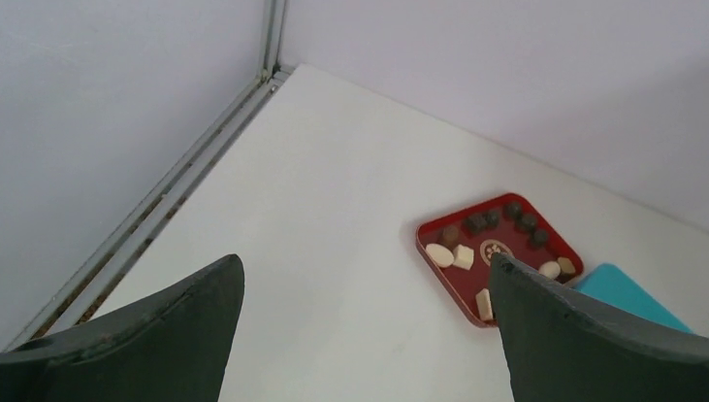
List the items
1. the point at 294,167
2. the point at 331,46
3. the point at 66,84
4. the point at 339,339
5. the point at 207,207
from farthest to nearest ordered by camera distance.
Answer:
the point at 331,46 > the point at 294,167 > the point at 207,207 > the point at 339,339 > the point at 66,84

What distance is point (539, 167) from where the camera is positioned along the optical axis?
30.18 inches

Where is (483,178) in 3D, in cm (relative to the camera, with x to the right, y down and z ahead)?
(22.0, -3.9, 70.2)

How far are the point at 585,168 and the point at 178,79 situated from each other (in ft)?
2.273

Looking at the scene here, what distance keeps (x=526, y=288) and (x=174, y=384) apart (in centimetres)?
9.2

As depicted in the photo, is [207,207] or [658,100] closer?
[207,207]

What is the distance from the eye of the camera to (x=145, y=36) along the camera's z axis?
1.413 feet

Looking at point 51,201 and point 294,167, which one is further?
point 294,167

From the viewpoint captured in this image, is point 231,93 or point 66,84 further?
point 231,93

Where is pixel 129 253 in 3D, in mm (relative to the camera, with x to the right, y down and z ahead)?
(-249, 59, 466)

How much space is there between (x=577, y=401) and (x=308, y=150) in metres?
0.580

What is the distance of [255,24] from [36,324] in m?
0.504

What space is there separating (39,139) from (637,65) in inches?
29.91

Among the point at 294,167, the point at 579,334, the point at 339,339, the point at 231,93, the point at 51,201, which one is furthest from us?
the point at 231,93

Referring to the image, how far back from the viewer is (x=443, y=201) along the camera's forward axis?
0.641 meters

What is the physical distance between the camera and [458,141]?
0.751 meters

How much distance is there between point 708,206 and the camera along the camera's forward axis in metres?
0.742

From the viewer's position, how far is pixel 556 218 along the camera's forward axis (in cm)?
68.4

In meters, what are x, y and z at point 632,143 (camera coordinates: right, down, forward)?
(0.483, -0.100, 0.703)

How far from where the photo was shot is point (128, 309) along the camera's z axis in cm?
9.7

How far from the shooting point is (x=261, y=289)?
470 millimetres

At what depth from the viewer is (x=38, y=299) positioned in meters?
0.417

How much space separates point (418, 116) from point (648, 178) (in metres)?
0.435
